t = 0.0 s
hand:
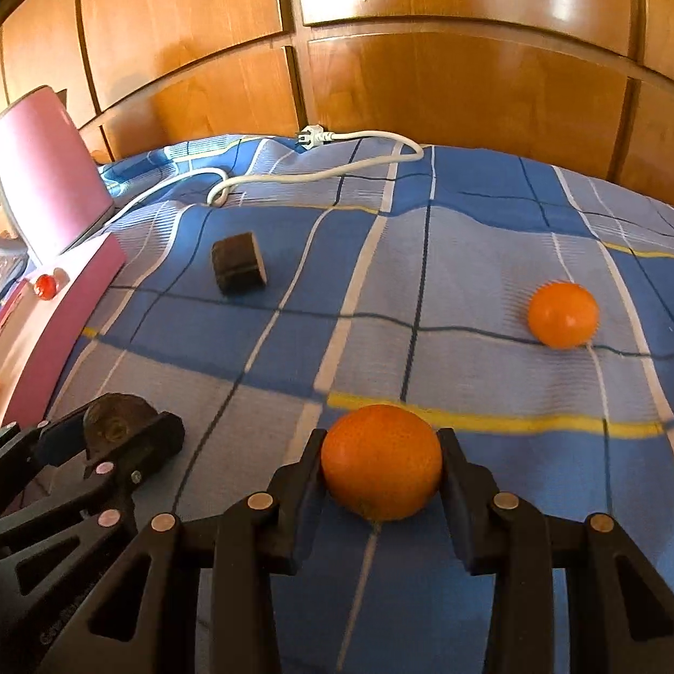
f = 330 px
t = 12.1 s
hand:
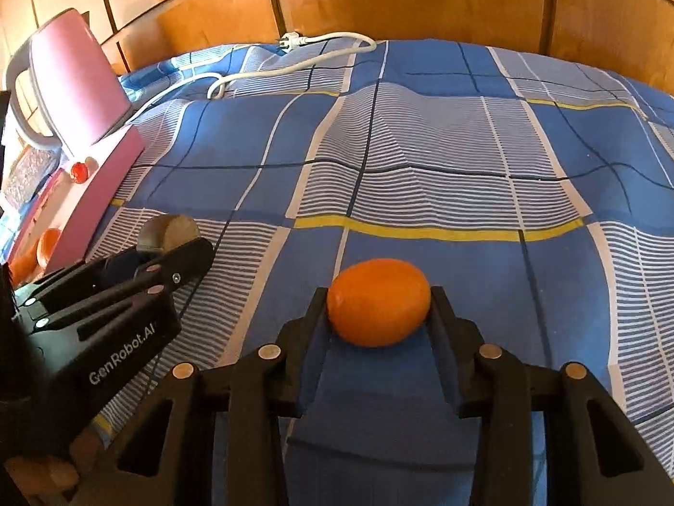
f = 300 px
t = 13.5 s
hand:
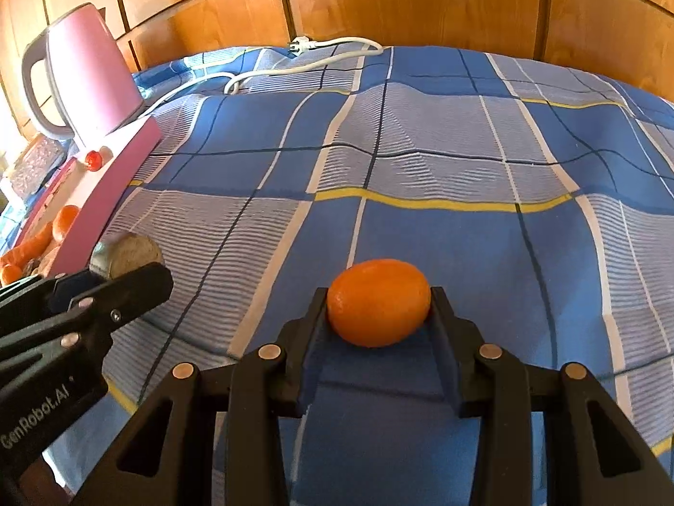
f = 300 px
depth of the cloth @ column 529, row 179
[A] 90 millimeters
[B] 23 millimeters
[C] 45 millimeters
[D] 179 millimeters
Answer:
[D] 179 millimeters
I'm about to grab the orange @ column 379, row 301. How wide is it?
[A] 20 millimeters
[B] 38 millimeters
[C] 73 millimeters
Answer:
[B] 38 millimeters
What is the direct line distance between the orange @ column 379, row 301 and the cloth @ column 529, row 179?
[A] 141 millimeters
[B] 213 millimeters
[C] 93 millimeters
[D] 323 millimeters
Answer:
[A] 141 millimeters
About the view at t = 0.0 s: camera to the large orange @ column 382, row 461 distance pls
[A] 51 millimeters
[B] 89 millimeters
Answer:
[B] 89 millimeters
